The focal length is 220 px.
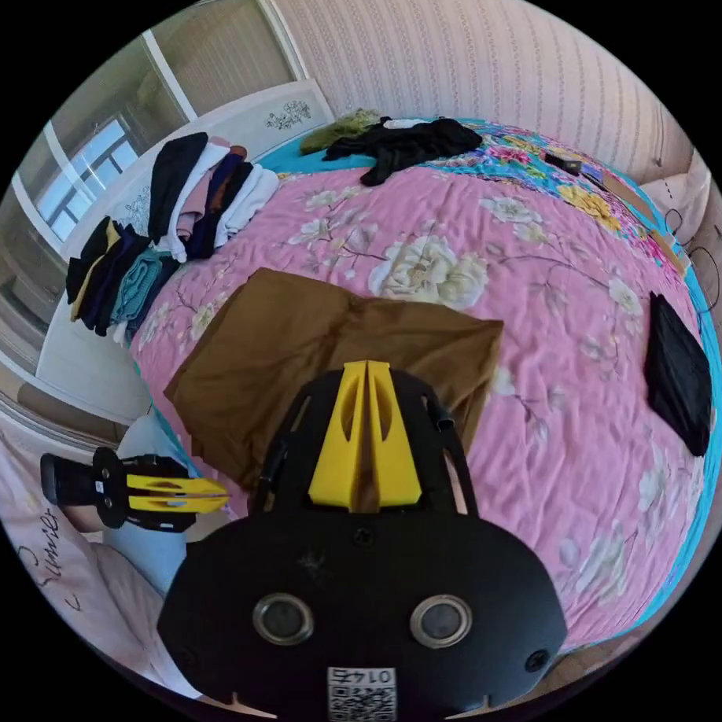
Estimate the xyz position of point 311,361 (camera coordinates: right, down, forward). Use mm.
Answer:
(-62, 0, 270)

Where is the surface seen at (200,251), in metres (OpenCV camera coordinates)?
(-0.424, -0.289, 0.449)

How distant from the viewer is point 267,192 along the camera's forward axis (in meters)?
0.52

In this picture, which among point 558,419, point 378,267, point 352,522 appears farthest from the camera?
point 378,267

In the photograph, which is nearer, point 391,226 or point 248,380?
point 248,380

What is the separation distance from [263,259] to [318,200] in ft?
0.70

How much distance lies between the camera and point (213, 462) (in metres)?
0.24

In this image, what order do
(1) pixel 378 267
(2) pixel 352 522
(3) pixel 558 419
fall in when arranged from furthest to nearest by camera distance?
1. (1) pixel 378 267
2. (3) pixel 558 419
3. (2) pixel 352 522

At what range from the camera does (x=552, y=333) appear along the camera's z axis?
209 millimetres

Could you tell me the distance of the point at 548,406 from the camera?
0.18 meters

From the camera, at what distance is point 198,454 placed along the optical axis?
0.847 ft

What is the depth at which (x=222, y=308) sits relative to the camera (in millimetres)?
346

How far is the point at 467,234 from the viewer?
29.9 cm

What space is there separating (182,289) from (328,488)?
0.63 m

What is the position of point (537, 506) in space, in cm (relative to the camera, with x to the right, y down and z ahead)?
(17.2, 14.1, 14.3)

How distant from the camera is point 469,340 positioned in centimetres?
22.6

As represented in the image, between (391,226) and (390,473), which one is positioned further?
(391,226)

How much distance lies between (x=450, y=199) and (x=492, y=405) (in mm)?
391

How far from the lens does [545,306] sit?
0.22 metres

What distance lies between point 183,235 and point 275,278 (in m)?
0.33

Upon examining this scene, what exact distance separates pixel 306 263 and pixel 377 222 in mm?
152

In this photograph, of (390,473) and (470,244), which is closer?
(390,473)

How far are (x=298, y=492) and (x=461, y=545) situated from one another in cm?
4.8
